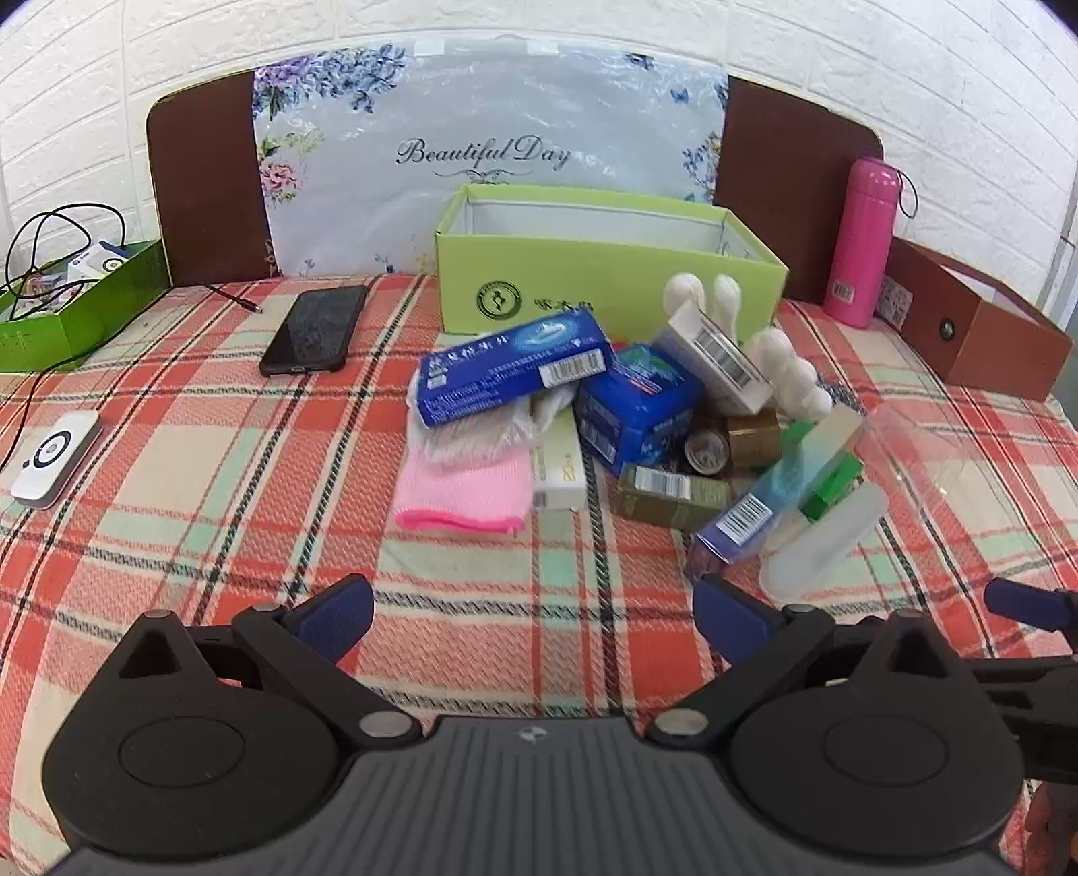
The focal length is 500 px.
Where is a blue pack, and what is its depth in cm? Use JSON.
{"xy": [635, 404], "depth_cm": 25.9}
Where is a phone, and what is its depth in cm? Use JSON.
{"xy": [318, 331], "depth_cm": 38.8}
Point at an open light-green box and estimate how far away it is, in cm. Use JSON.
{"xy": [606, 270], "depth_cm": 35.1}
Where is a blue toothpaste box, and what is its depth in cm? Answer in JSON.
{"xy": [513, 366], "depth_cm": 26.3}
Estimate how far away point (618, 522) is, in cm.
27.1
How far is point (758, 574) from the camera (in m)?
0.25
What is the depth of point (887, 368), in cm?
41.7
